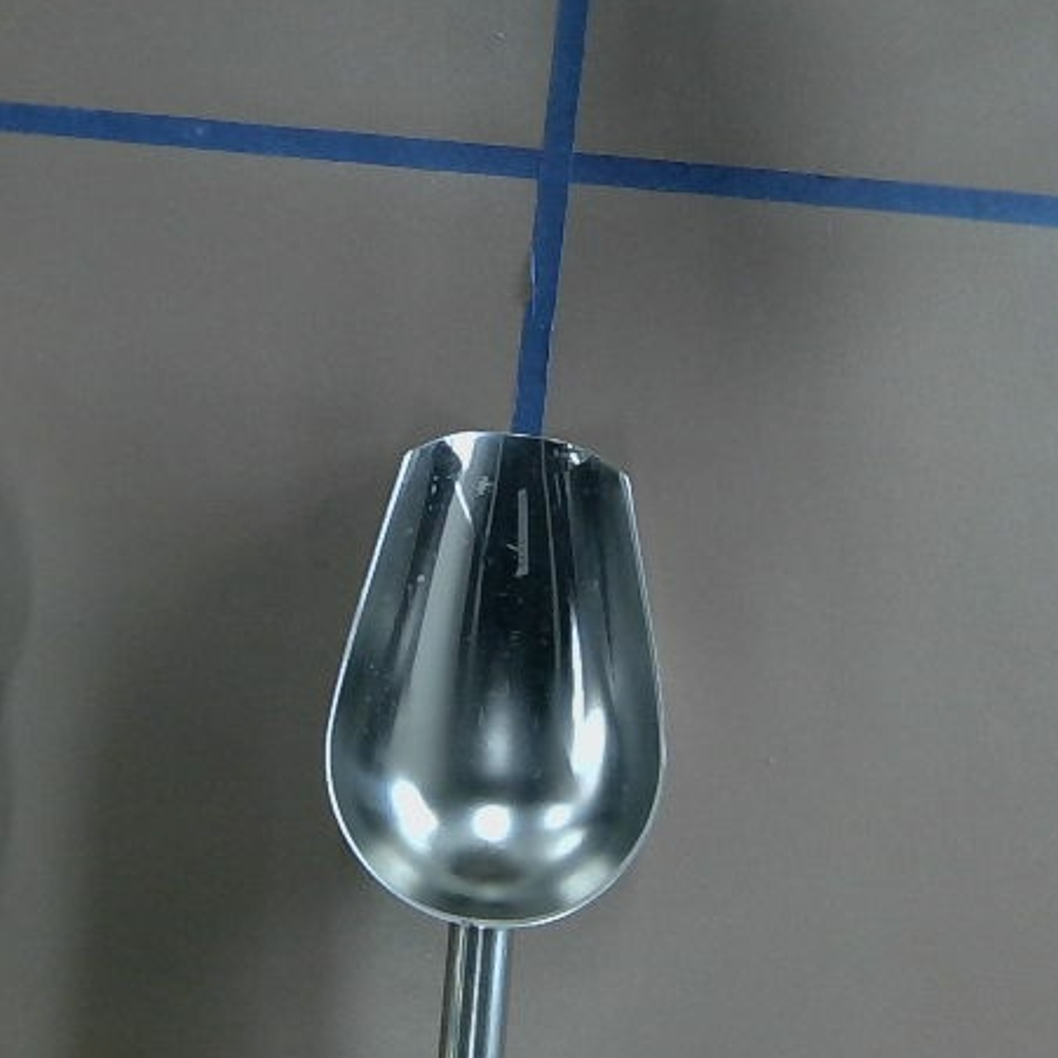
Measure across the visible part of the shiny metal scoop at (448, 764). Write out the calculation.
Actual span ~ 9.9 cm
Edges: (327, 764), (662, 764)
Apparent span = 662 - 327 = 335 px
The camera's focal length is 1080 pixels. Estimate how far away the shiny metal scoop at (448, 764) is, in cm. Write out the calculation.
Depth = focal length * actual span / apparent span = 1080 * 9.9 / 335 = 31.9 cm
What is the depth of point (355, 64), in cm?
35.7
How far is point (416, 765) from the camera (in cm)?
31.8
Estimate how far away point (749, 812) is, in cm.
34.6
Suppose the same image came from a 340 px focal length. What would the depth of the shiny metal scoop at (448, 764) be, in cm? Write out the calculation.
Depth = focal length * actual span / apparent span = 340 * 9.9 / 335 = 10.0 cm
